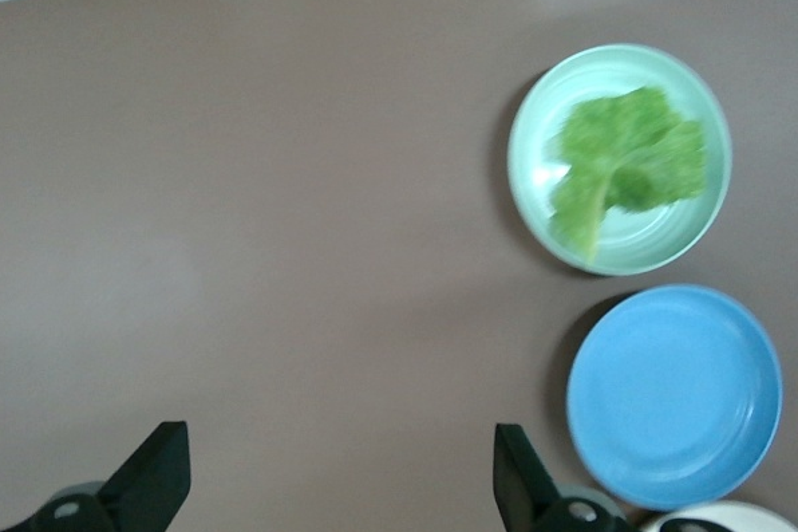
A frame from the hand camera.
Would shoving the lettuce rightward bring it closer to the middle of the picture?
Answer: no
If the robot turned its wrist camera as little as possible so that the mint plate located at <532, 184> ended up dead centre, would it turn right or left?
Answer: right
